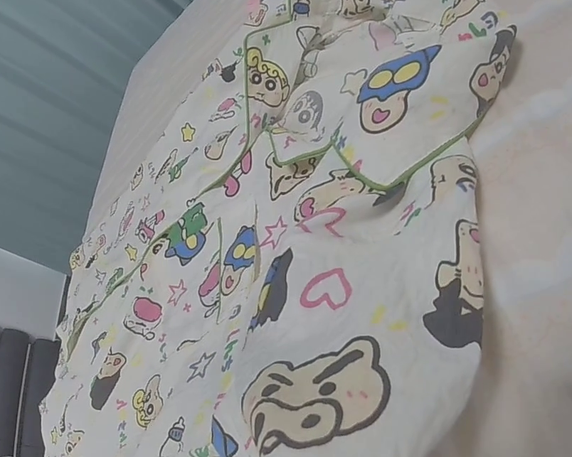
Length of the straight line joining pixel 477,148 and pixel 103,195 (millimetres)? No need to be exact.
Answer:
685 millimetres
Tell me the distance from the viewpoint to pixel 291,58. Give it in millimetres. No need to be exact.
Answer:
301 millimetres
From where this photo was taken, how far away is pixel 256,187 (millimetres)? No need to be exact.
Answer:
276 millimetres
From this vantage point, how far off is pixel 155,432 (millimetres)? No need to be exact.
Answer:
215 millimetres
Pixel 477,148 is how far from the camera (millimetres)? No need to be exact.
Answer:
173 millimetres
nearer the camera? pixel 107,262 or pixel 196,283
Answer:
pixel 196,283
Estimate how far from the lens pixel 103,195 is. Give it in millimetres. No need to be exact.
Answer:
690 millimetres
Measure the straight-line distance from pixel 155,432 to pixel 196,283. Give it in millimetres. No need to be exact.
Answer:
112 millimetres
